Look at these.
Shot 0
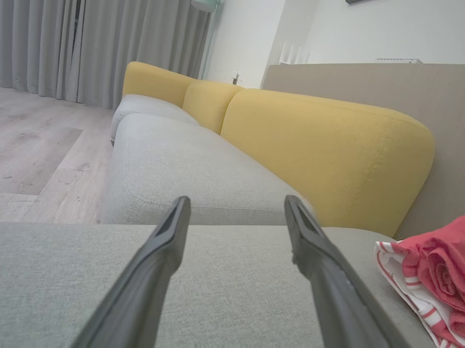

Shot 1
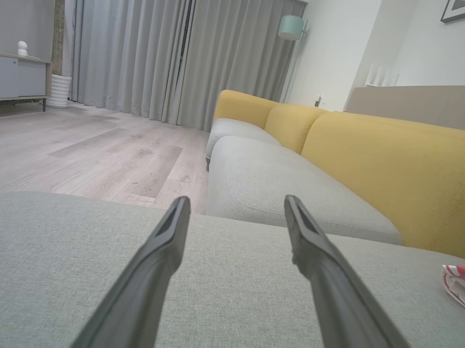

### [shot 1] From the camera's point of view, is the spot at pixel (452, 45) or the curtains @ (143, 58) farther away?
The curtains @ (143, 58), by depth.

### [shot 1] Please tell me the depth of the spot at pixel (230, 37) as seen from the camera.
3360 millimetres.

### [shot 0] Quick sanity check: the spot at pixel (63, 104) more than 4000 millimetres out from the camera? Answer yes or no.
no

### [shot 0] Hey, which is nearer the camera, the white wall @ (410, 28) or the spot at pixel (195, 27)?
Going with the white wall @ (410, 28).

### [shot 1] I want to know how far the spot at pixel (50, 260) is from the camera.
Depth: 243 millimetres.

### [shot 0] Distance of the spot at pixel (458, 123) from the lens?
About 719 millimetres.

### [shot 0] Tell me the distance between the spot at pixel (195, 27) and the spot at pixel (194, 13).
Looks like 159 millimetres.

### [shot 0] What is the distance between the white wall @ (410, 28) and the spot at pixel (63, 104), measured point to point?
roughly 3192 millimetres

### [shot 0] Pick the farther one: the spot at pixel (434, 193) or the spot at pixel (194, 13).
The spot at pixel (194, 13) is more distant.

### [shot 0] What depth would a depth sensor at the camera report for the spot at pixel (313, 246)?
The camera is 76 millimetres from the spot at pixel (313, 246).

